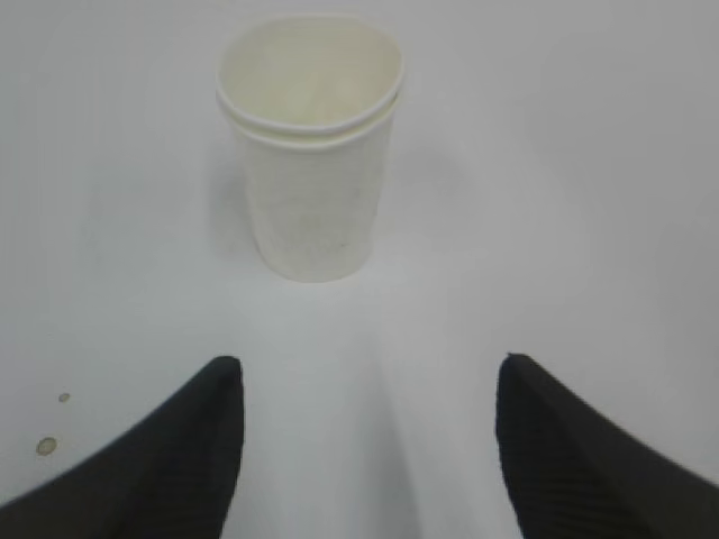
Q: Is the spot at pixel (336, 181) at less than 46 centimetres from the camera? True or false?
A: True
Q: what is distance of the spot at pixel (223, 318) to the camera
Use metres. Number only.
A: 0.225
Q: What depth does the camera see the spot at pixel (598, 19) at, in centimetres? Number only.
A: 42.7
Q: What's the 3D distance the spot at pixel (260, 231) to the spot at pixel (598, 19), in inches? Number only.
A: 13.5
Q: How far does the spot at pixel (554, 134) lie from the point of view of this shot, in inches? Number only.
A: 12.6
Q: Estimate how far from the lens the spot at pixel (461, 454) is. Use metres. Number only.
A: 0.190
